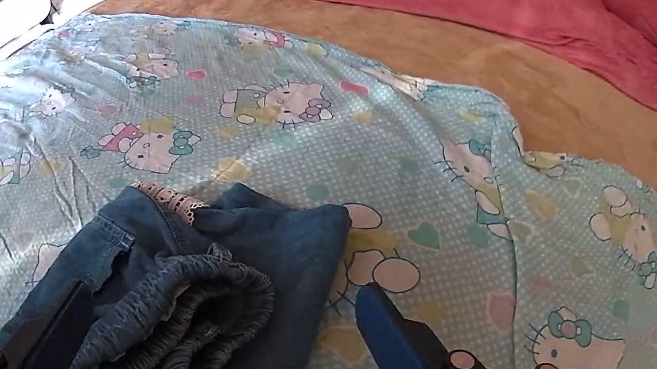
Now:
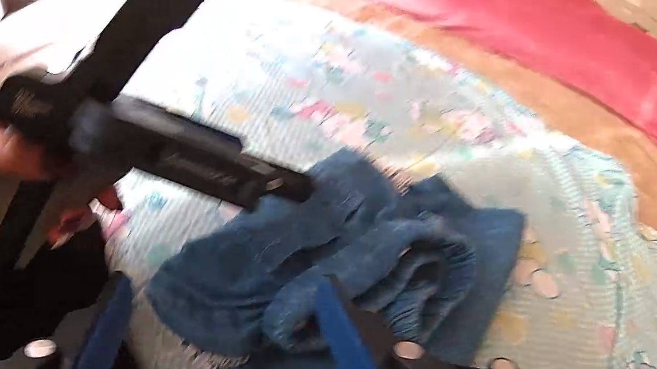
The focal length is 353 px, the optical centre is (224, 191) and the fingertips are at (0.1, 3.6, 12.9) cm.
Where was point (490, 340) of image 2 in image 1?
[316, 367]
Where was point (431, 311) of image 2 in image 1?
[211, 357]
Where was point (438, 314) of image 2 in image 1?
[217, 360]
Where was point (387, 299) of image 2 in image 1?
[166, 349]
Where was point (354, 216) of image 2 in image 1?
[124, 266]
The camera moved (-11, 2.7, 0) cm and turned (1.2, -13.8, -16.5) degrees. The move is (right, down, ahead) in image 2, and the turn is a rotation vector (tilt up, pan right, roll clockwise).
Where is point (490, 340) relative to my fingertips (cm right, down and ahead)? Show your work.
In image 1: (316, 367)
Lens distortion: too large to triangulate
Depth ~ 16.7 cm
Right of the camera ~ 17.6 cm
Down from the camera ~ 9.8 cm
Offset = (right, down, depth) - fingertips = (17.6, 9.8, 16.7) - (0.1, 3.6, 12.9) = (17.5, 6.2, 3.8) cm
Would the fingertips close on that exact spot? no
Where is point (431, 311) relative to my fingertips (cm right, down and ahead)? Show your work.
In image 1: (211, 357)
Lens distortion: too large to triangulate
Depth ~ 16.5 cm
Right of the camera ~ 11.6 cm
Down from the camera ~ 6.7 cm
Offset = (right, down, depth) - fingertips = (11.6, 6.7, 16.5) - (0.1, 3.6, 12.9) = (11.5, 3.1, 3.6) cm
Would the fingertips close on that exact spot? no
